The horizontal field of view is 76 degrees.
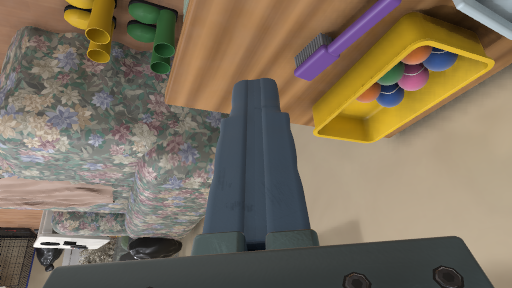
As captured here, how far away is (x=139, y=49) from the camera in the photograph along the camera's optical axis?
1.632 metres

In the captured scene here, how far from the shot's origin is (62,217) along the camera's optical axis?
2431 millimetres

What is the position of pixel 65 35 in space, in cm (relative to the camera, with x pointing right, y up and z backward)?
(-86.7, 49.4, -148.1)

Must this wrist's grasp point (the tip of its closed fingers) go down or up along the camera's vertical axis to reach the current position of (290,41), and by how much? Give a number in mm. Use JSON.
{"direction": "up", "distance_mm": 125}

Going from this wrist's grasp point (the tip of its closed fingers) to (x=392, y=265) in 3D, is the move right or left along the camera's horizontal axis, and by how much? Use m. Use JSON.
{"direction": "right", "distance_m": 0.024}

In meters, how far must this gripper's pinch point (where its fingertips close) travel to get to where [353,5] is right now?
0.326

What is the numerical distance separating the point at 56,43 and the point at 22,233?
486.5cm

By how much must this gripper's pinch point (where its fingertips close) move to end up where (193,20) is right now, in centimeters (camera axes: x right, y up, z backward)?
(-8.3, 13.8, -26.4)

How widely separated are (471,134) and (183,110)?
122.3 cm

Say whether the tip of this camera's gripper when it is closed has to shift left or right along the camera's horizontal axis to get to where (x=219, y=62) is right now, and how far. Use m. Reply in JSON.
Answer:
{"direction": "left", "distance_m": 0.057}

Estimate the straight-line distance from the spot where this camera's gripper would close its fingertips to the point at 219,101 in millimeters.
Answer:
449

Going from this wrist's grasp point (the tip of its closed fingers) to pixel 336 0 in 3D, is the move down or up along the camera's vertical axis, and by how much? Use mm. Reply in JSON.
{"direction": "up", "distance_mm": 158}

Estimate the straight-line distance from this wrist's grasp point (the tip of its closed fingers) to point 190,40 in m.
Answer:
0.333

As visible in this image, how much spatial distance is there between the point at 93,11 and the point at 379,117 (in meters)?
1.170

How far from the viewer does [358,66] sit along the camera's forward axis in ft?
1.691

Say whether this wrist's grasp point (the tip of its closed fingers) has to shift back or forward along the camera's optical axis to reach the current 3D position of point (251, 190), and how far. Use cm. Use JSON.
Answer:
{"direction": "back", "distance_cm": 7.2}

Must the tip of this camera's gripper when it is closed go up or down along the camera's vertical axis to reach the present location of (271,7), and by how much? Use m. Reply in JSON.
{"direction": "up", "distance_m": 0.150}

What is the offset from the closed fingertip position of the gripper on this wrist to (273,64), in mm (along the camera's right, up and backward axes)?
(28, 102, -354)

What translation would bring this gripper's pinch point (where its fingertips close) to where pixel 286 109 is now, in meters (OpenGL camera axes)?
(0.060, 0.043, -0.480)

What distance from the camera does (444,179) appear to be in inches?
26.33
